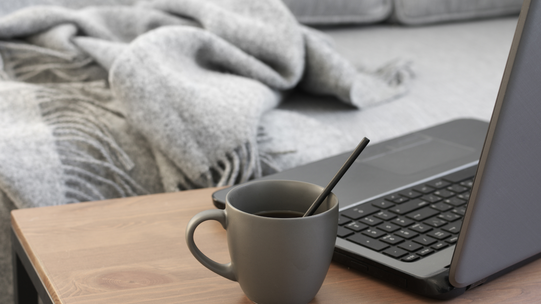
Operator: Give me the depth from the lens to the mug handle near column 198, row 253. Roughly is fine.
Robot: 21 inches.
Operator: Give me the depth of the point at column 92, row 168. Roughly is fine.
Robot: 36 inches.
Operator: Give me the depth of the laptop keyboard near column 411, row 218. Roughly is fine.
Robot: 25 inches.
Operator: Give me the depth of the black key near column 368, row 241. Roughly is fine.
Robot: 23 inches.
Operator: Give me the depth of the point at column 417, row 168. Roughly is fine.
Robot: 30 inches.
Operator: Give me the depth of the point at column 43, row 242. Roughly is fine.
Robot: 25 inches.
